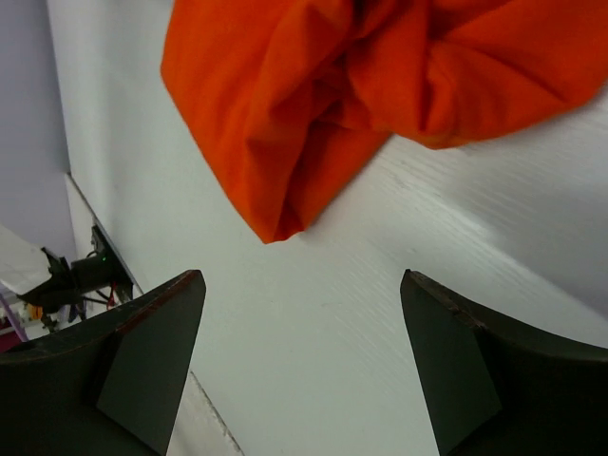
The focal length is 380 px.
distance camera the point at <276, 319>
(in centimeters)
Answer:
The point at <276, 319> sits about 31.0 centimeters away.
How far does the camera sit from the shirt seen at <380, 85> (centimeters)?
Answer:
That's 14.5 centimeters.
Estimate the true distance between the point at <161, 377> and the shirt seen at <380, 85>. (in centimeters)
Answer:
It's about 12.7 centimeters.
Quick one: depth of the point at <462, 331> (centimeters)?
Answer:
Roughly 9.2 centimeters from the viewpoint.
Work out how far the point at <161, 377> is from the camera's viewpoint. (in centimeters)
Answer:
Its depth is about 10.7 centimeters.
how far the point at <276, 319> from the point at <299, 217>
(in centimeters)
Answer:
Around 11.3 centimeters.
